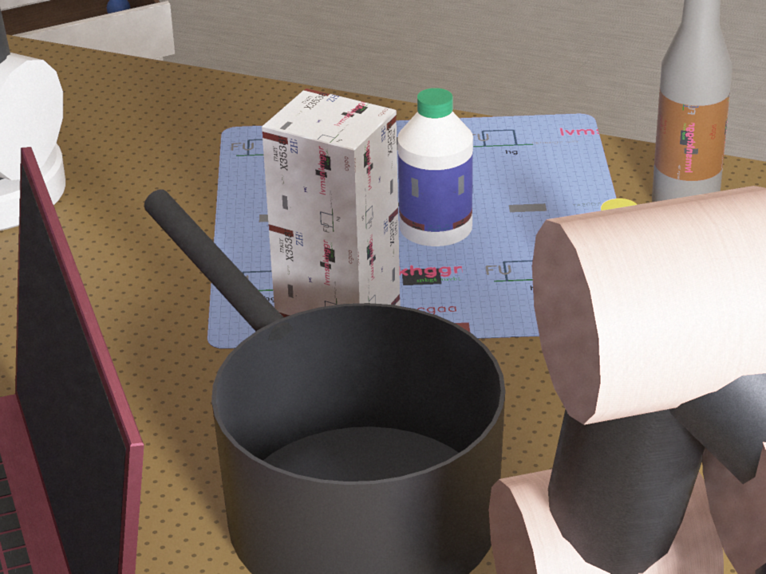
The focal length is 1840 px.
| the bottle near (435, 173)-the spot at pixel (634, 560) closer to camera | The spot at pixel (634, 560). |
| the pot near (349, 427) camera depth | 139 cm. |
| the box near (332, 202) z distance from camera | 138 cm. |
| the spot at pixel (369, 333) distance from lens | 135 cm. |
